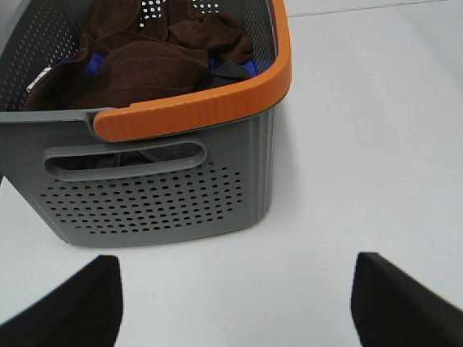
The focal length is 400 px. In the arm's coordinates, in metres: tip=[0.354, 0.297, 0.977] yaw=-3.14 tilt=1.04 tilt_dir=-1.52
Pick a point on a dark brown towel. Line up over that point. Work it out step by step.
Dark brown towel: at (144, 70)
Going straight down, the gripper lands: below the image
Offset right in the image ≈ -0.100 m
Offset up in the image ≈ 0.286 m
Image right, in the arm's axes = (cos(yaw), sin(yaw)) = (cos(-3.14), sin(-3.14)) = (-1.000, -0.002)
Image up, in the arm's axes = (-sin(yaw), cos(yaw)) = (0.002, -1.000)
Move = offset right × image right + offset up × image up = -0.100 × (-1.000, -0.002) + 0.286 × (0.002, -1.000) = (0.101, -0.286) m
Target = tip + move = (0.354, 0.297) + (0.101, -0.286) = (0.455, 0.011) m
Distance to move = √(0.101² + (-0.286)²) = 0.303 m
Already lined up (within 0.02 m)? 0.303 ≥ 0.02, so no
